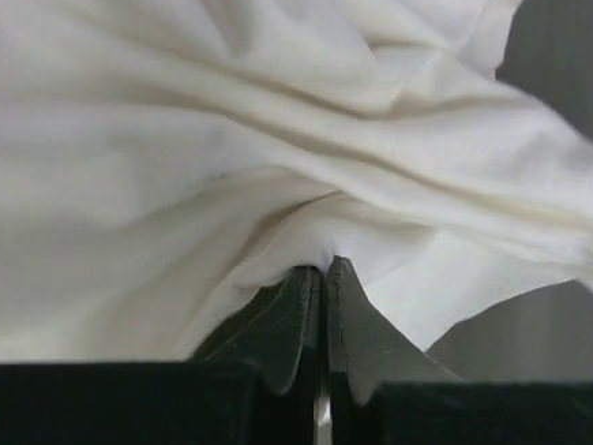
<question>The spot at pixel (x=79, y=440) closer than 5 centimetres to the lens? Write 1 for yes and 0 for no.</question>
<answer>1</answer>
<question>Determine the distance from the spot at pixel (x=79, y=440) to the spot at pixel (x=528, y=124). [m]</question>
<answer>0.181 metres or so.</answer>
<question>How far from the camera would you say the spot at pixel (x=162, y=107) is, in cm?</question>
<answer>Around 14.8 centimetres.</answer>
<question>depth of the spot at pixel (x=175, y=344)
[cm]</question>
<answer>About 15.7 centimetres from the camera.</answer>
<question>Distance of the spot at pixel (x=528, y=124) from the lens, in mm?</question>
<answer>The camera is 180 millimetres from the spot at pixel (x=528, y=124).</answer>
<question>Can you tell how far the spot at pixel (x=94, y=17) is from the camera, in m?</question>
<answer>About 0.136 metres from the camera.</answer>
